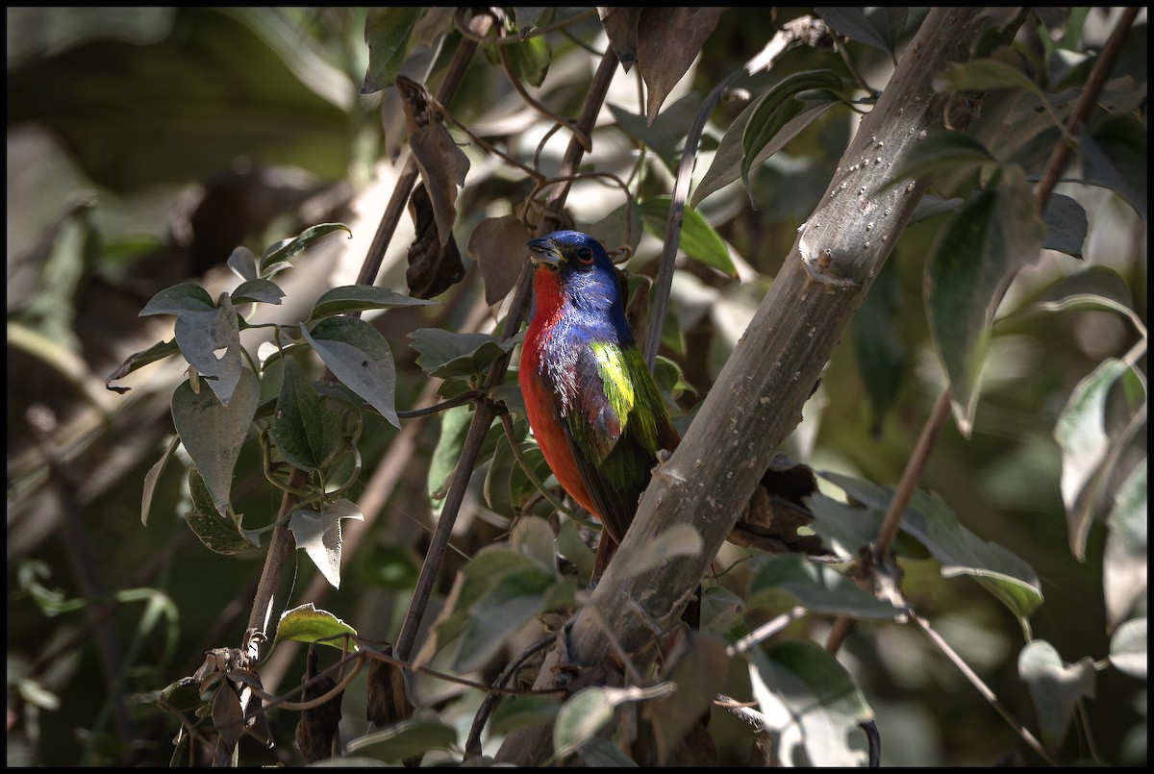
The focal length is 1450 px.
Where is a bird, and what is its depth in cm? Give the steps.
Position in the image: (589, 383)
Edges: (559, 231), (596, 577)
Size in the image = √((596 − 559)² + (577 − 231)²) = 348 px
Physical size ≈ 10.9 cm
Distance from the camera = focal length × physical size ÷ size in the image = 1450 × 10.9 ÷ 348 = 45.4 cm
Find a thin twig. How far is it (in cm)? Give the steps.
Position in the image: (490, 382)
Edges: (398, 654), (611, 50)
Size in the image = √((611 − 398)² + (654 − 50)²) = 640 px
Physical size ≈ 17.5 cm
Distance from the camera = focal length × physical size ÷ size in the image = 1450 × 17.5 ÷ 640 = 39.6 cm
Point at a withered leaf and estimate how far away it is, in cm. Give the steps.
Position in the image: (433, 155)
Edges: (411, 80), (451, 237)
Size in the image = √((451 − 411)² + (237 − 80)²) = 162 px
Physical size ≈ 4.5 cm
Distance from the camera = focal length × physical size ÷ size in the image = 1450 × 4.5 ÷ 162 = 40.3 cm
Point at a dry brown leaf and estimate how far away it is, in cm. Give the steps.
Position in the image: (669, 47)
Edges: (645, 116), (690, 7)
Size in the image = √((690 − 645)² + (116 − 7)²) = 118 px
Physical size ≈ 3.2 cm
Distance from the camera = focal length × physical size ÷ size in the image = 1450 × 3.2 ÷ 118 = 39.3 cm
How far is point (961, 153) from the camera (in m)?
0.31
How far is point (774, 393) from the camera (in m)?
0.33
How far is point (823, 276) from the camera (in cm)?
33.0
